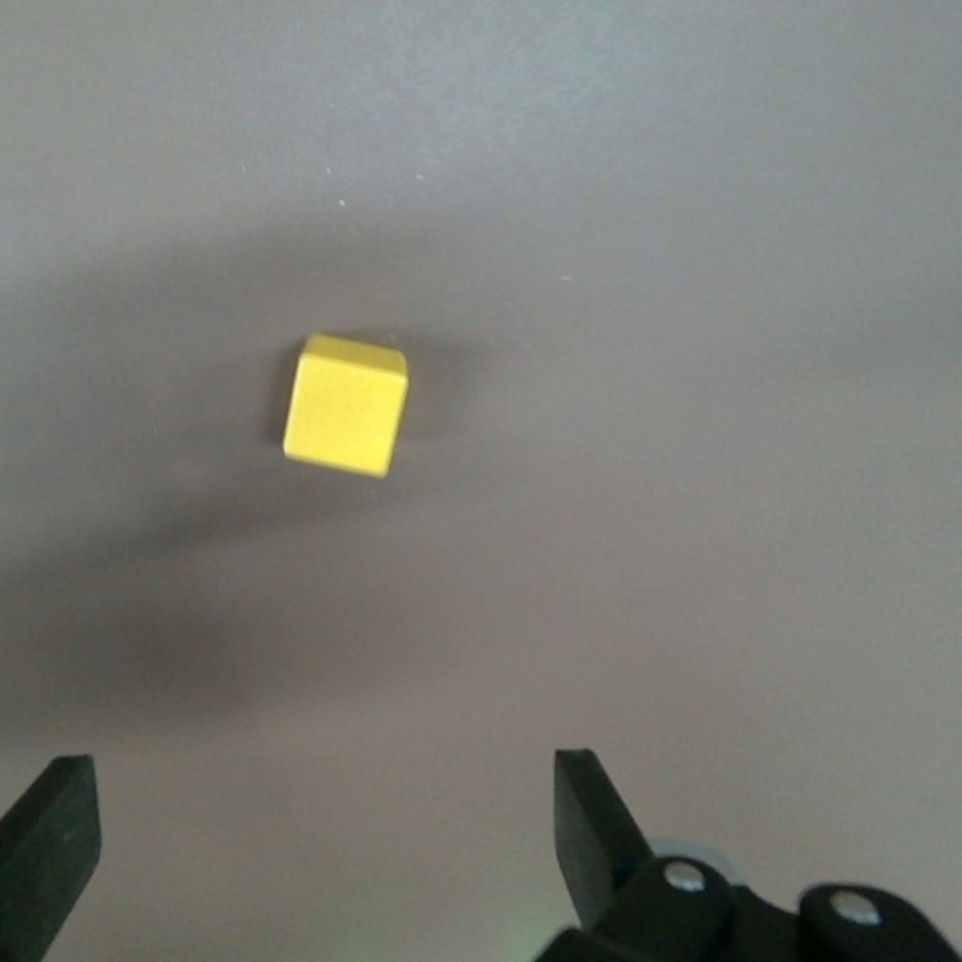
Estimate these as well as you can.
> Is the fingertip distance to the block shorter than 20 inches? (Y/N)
Y.
